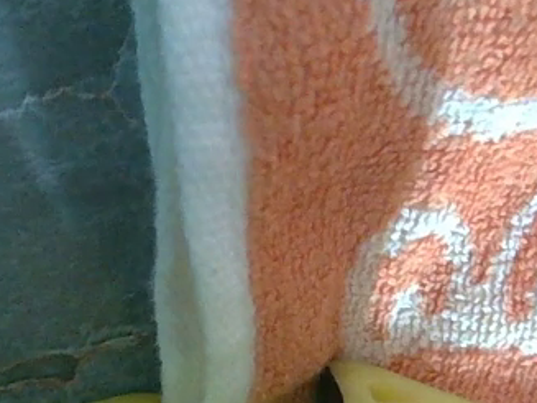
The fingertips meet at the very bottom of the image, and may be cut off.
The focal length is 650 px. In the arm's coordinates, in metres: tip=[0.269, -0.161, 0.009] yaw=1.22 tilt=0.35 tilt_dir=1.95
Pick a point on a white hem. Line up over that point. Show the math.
White hem: at (194, 189)
Spot straight below the gripper: (239, 397)
Gap right in the image ≈ -0.008 m
Gap up in the image ≈ 0.036 m
Image right, in the arm's axes = (cos(yaw), sin(yaw)) = (cos(1.22), sin(1.22)) = (0.344, 0.939)
Image up, in the arm's axes = (-sin(yaw), cos(yaw)) = (-0.939, 0.344)
Move = gap right × image right + gap up × image up = -0.008 × (0.344, 0.939) + 0.036 × (-0.939, 0.344) = (-0.037, 0.005) m
Goal = tip + move = (0.269, -0.161) + (-0.037, 0.005) = (0.232, -0.156) m
Distance to move = √((-0.037)² + 0.005²) = 0.037 m
Lined up before the move (within 0.02 m)? 0.037 ≥ 0.02, so no
